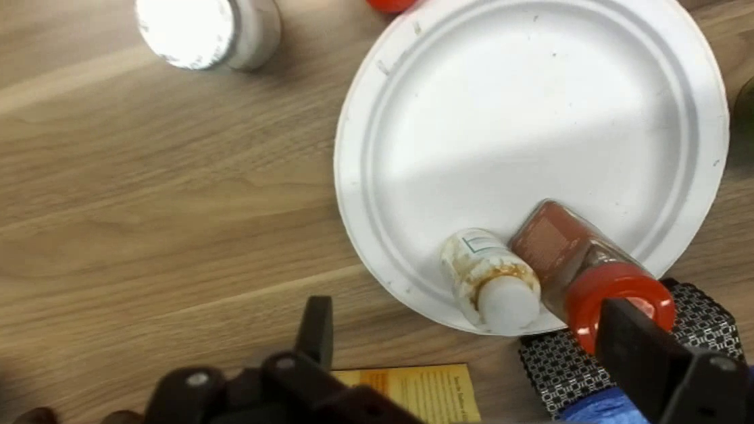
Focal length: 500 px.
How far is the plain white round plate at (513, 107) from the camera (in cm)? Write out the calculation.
Real size ~ 21.9 cm
Edges: (334, 167), (724, 167)
Size in the image = 724 - 334 = 390 px
Depth = focal length * real size / size in the image = 500 * 21.9 / 390 = 28.1 cm
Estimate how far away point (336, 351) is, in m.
0.357
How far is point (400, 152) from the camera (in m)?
0.295
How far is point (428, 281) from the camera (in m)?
0.321
